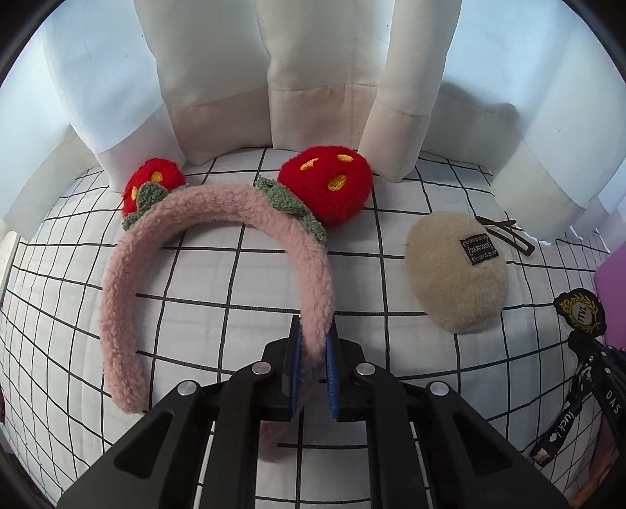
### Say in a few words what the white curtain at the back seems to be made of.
Thin woven fabric

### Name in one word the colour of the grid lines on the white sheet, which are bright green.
Black

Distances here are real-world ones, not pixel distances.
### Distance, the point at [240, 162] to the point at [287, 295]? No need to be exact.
13 cm

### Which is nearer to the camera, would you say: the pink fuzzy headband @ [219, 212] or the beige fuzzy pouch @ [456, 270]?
the beige fuzzy pouch

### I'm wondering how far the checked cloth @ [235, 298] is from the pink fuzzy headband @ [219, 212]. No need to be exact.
6 cm

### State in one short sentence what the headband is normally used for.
It is worn on the head to hold hair back or as decoration.

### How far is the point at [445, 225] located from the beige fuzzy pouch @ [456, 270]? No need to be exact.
3 cm

